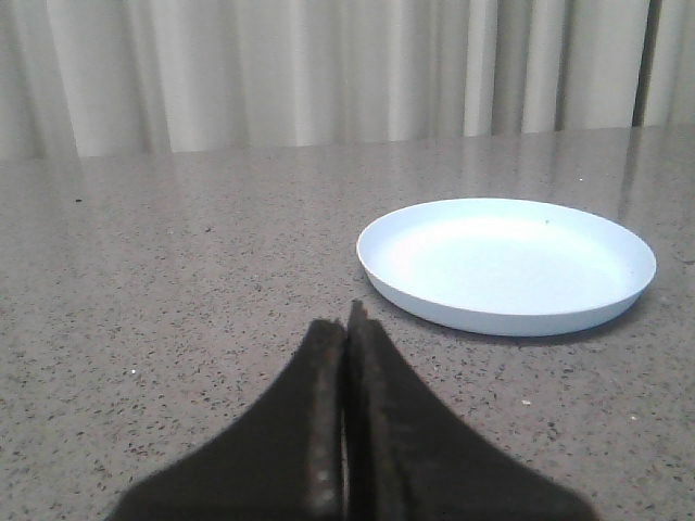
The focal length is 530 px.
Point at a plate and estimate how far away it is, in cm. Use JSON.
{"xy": [491, 266], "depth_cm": 36.4}
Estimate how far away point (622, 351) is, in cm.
26.9
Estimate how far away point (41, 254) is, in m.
0.421
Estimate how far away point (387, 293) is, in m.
0.316
